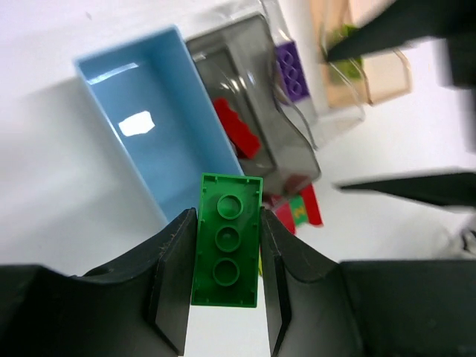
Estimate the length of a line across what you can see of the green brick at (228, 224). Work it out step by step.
True size ≈ 6.2 cm
Edges: (223, 305), (232, 175)
Apparent size = √((232 − 223)² + (305 − 175)²) = 130 px
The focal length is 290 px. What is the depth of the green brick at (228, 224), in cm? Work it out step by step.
Depth = focal length × true size / apparent size = 290 × 6.2 / 130 = 13.8 cm
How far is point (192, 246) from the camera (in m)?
0.130
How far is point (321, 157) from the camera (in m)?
0.376
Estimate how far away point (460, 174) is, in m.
0.144
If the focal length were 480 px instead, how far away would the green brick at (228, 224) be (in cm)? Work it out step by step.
Depth = focal length × true size / apparent size = 480 × 6.2 / 130 = 22.9 cm
